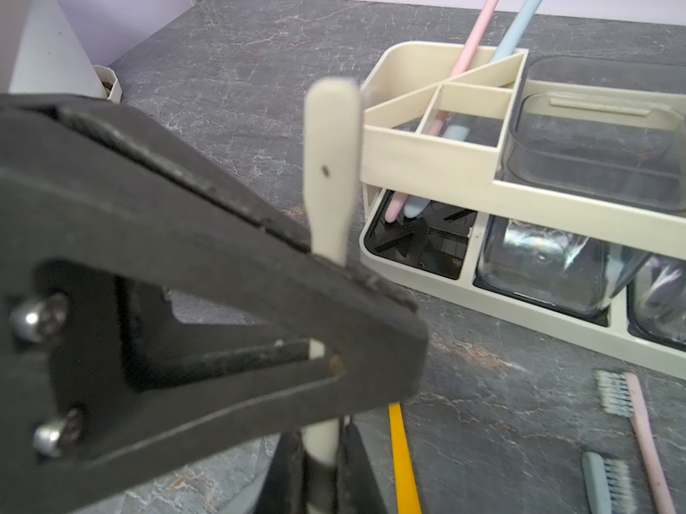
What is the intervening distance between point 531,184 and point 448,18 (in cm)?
38.9

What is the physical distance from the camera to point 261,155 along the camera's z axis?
34.8cm

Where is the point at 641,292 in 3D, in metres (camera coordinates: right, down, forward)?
(0.154, 0.017, 0.206)

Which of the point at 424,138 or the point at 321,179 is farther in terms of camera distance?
the point at 424,138

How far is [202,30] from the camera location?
20.80 inches

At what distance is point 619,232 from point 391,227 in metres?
0.131

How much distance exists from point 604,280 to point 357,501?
186 millimetres

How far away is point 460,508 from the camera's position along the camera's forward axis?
18.5 centimetres

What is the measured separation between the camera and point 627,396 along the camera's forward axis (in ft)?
0.656

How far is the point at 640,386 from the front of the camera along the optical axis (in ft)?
0.656

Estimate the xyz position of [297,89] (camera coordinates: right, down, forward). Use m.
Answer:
(-0.053, -0.177, 0.406)

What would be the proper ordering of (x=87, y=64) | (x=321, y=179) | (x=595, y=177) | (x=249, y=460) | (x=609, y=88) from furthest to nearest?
(x=87, y=64)
(x=249, y=460)
(x=609, y=88)
(x=595, y=177)
(x=321, y=179)

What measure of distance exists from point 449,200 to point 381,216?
0.092 meters

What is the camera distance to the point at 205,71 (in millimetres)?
453

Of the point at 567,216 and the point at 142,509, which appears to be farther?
the point at 142,509

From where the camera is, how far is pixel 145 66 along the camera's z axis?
1.595 ft

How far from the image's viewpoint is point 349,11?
1.643ft
